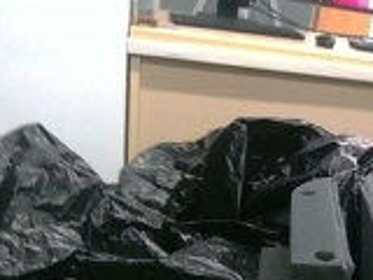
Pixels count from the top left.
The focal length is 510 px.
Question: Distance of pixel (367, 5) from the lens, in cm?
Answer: I'd estimate 174.0 centimetres.

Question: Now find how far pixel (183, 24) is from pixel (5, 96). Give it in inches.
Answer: Roughly 20.9 inches in a straight line.

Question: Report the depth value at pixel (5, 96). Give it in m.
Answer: The camera is 1.438 metres from pixel (5, 96).

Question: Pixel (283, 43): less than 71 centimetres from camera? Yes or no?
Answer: no

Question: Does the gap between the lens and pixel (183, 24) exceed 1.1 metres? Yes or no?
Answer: yes

